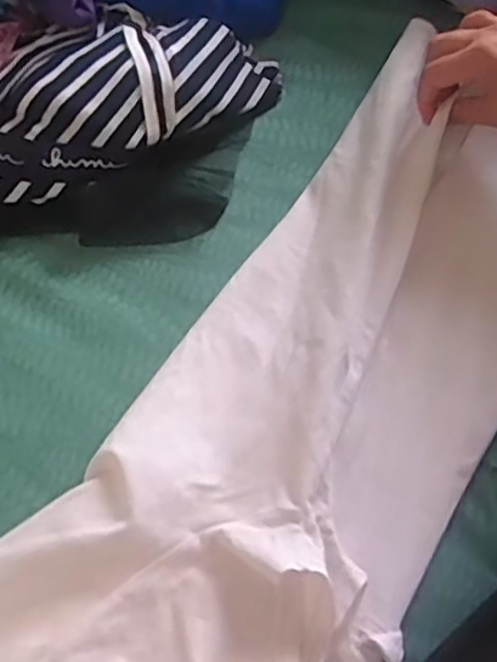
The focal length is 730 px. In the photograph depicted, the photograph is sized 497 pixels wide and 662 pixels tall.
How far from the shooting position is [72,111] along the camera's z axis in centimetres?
52.5

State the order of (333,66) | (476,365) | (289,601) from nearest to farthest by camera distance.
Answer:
(289,601), (476,365), (333,66)

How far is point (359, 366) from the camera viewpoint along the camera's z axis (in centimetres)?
50.1

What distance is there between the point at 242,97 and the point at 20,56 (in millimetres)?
180

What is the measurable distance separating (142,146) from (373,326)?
0.721ft

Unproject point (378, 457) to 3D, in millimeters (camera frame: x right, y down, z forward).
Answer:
(84, 77, 502)

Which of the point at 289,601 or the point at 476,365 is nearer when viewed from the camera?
the point at 289,601

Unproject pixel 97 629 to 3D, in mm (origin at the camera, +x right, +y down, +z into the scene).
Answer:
(-87, 166, 472)

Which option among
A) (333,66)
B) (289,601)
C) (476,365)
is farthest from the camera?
(333,66)

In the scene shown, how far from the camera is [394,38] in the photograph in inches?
23.80

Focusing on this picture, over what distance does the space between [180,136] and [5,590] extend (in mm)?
324

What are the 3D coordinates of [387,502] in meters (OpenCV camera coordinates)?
(0.087, 0.102, 0.491)

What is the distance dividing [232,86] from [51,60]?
0.146m

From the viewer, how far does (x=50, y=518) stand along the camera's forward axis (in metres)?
0.473

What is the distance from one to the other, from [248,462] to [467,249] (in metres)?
0.228

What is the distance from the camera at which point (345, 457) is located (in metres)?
0.502

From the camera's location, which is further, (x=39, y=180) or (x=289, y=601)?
(x=39, y=180)

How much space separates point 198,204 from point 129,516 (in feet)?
0.740

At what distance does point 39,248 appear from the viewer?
56.4cm

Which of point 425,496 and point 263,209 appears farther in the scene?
point 263,209

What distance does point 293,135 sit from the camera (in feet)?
1.933

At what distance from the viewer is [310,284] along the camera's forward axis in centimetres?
53.2

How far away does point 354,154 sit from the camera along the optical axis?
1.812ft
